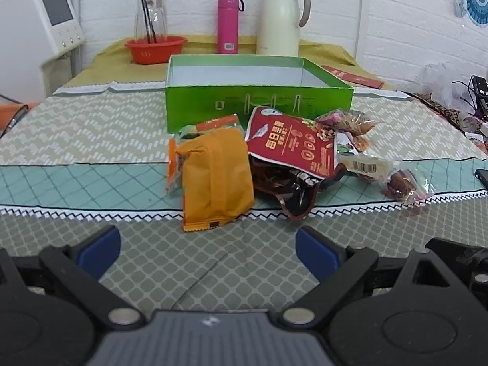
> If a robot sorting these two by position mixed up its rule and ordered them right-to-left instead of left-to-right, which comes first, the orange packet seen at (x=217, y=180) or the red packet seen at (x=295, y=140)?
the red packet
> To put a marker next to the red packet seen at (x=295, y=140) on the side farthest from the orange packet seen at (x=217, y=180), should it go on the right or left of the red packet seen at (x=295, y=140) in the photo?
right
